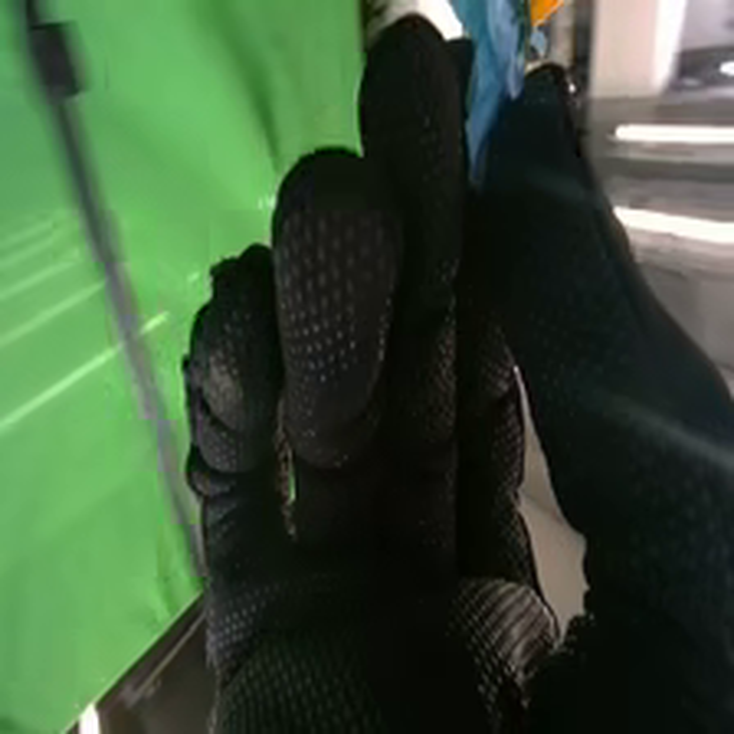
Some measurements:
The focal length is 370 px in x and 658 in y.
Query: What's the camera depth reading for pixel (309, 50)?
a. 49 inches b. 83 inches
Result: a
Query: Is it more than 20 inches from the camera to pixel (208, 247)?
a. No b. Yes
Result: b
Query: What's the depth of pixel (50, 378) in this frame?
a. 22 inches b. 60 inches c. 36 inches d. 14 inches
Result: c
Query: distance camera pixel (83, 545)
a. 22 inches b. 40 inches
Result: b
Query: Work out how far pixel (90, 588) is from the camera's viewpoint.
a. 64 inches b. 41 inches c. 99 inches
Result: b
